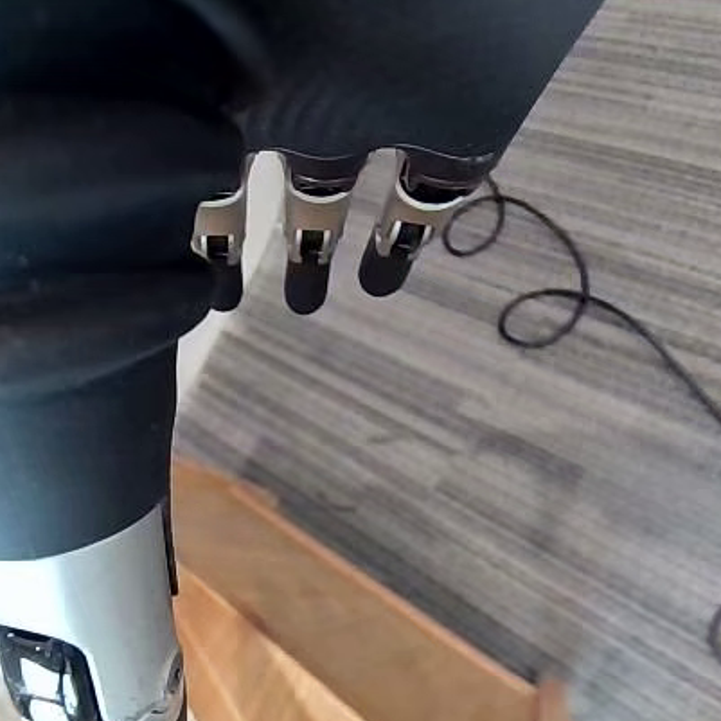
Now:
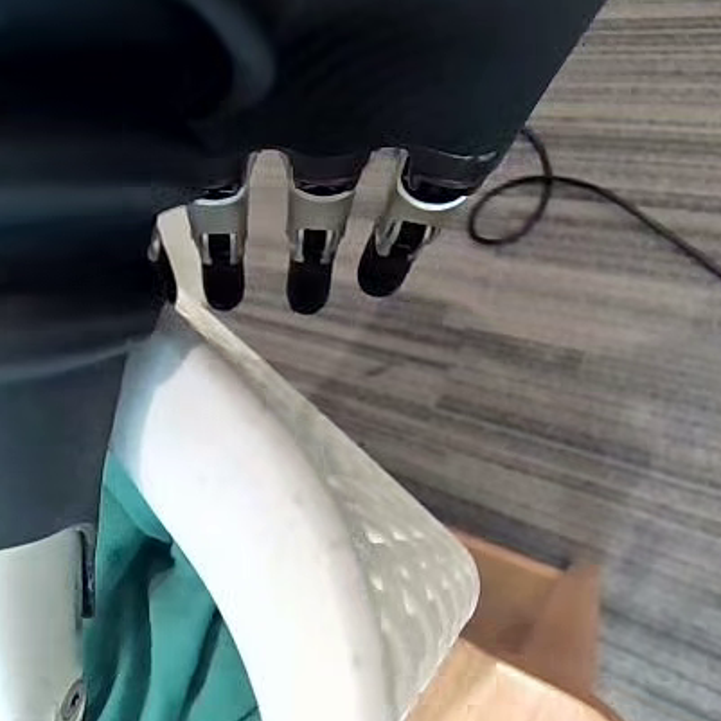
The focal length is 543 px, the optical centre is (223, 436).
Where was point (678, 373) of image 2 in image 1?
[673, 512]
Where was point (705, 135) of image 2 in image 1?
out of view
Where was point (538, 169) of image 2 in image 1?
[576, 285]
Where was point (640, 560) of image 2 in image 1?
[605, 686]
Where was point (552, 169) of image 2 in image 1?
[590, 289]
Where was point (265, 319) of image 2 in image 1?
[274, 355]
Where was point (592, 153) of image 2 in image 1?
[630, 283]
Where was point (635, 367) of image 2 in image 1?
[634, 497]
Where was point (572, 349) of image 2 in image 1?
[576, 465]
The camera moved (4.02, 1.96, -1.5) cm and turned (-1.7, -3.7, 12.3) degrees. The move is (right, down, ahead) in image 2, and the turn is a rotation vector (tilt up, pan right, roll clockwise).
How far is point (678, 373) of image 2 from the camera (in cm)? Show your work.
Match in image 1: (673, 512)
Lens distortion: small
With the camera's turn undone = (673, 512) rotated by (1.7, 3.7, -12.3) degrees = (739, 393)
Disparity in x = 739 - 678 = 61 px
Pixels from centre = 739 - 223 = 516 px
Depth = (focal length * move right - pixels from centre * move ahead) / disparity = (543 * 4.02 - 516 * (-1.5)) / 61 = (2182.86 - (-774)) / 61 = 2956.86 / 61 = 48.5 cm
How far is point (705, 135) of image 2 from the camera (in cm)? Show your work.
Match in image 1: out of view, so can't triangulate
Depth: about 47.9 cm
